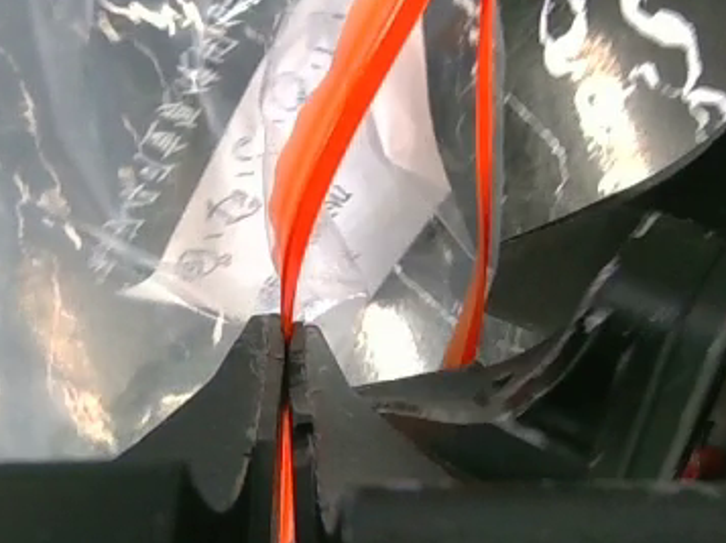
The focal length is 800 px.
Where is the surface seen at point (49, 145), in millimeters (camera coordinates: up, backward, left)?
(50, -304, 125)

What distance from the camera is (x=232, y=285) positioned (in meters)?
0.33

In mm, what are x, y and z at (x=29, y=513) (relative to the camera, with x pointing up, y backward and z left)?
(-10, -33, 14)

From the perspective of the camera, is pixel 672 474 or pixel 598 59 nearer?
pixel 672 474

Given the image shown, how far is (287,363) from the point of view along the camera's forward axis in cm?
12.2

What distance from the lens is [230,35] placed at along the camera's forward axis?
0.31 metres

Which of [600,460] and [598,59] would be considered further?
[598,59]

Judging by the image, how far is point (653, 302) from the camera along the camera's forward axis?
4.62 inches

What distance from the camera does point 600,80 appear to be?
1.117 feet

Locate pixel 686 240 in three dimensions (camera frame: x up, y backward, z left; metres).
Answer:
(0.005, -0.121, -0.048)

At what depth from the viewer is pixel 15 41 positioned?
0.30 meters

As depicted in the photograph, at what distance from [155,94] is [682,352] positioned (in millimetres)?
245

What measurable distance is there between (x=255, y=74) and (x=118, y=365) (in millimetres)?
131

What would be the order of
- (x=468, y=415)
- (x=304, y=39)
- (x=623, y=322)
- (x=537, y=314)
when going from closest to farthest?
(x=623, y=322), (x=468, y=415), (x=537, y=314), (x=304, y=39)

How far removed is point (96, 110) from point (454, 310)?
0.554ft

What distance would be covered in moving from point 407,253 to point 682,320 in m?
0.22

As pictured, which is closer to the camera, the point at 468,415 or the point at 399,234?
the point at 468,415

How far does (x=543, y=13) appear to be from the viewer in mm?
332

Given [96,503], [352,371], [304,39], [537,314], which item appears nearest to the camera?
[96,503]

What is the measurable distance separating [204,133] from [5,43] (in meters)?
0.09

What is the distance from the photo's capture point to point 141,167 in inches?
12.27

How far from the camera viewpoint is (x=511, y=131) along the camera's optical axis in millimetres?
336

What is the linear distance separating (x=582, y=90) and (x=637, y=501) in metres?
0.33
